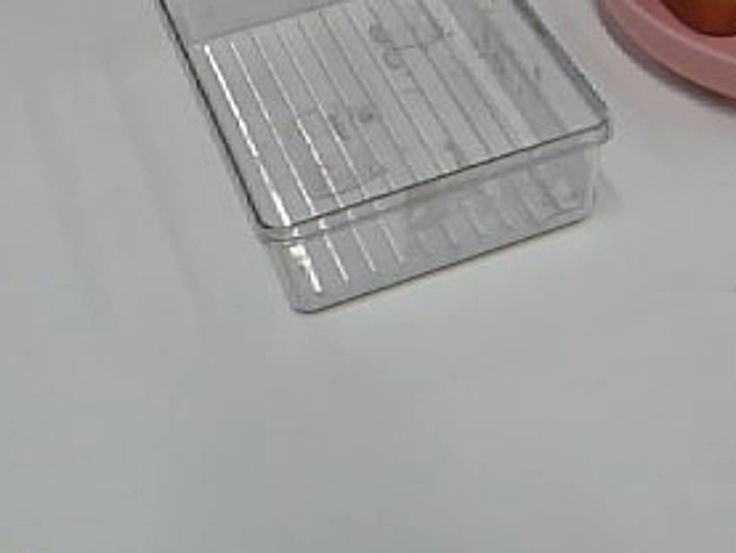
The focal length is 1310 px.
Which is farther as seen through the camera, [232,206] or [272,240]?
[232,206]

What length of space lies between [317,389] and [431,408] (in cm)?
4.1

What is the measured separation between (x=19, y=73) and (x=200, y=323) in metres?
0.18

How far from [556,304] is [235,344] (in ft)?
0.38

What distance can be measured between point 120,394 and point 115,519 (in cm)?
5.1

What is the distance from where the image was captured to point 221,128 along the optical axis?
1.600 ft

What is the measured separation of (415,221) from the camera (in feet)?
1.53

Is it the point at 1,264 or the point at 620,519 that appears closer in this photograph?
the point at 620,519

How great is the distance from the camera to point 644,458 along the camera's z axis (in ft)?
1.39

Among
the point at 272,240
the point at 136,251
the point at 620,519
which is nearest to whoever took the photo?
the point at 620,519

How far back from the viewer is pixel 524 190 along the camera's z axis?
18.70 inches

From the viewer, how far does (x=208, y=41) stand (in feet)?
1.95

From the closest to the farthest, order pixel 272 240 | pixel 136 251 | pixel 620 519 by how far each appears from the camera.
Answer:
1. pixel 620 519
2. pixel 272 240
3. pixel 136 251

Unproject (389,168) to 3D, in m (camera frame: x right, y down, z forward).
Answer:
(0.009, -0.043, 0.527)

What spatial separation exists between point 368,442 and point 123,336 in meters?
0.10

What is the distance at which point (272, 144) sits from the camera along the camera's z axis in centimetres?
54.4

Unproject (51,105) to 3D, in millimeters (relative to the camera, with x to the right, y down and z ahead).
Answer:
(-134, -73, 574)

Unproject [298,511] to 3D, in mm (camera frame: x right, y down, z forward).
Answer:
(-22, 76, 423)

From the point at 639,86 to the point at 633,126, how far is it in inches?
1.03

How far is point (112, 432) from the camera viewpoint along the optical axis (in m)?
0.45

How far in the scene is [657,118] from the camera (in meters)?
0.53

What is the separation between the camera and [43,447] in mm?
451

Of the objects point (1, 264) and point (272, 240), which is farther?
point (1, 264)
